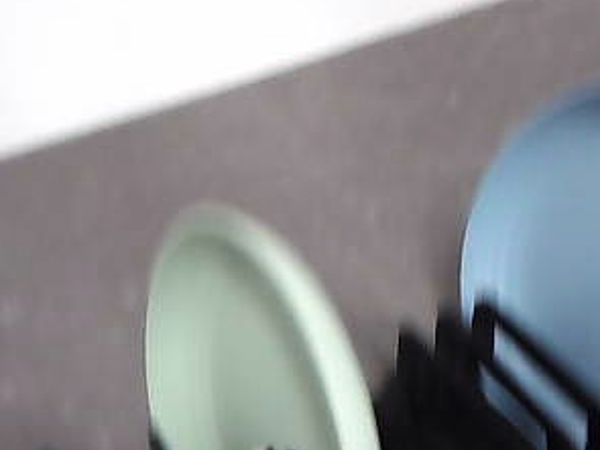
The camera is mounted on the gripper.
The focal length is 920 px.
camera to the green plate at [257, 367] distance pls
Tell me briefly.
0.404 m from the camera.

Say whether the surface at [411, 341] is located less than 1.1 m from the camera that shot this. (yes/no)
Yes.

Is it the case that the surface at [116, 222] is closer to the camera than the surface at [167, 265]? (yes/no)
No.

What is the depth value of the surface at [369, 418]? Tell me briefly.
Around 0.317 m.

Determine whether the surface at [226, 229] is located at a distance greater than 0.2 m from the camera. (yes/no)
Yes.

